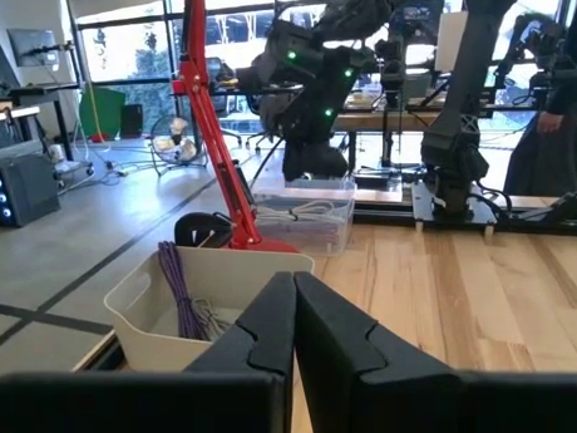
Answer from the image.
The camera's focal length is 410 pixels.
So how far away from us is pixel (487,60) in this picture? (in inches) Round it.
25
What is the direct line distance between pixel (369,279) and pixel (476,334)? (in inches) Round it.
6
How far off is pixel (20,139) from whoever took this picture? (in inches) Round it.
133
Report the depth value at pixel (476,334). (in inches) Round it.
18
the camera and pixel (460,148) less than 50 inches apart?
Yes.
Work out whether pixel (477,78) or pixel (182,193) is the more distant one.
pixel (182,193)
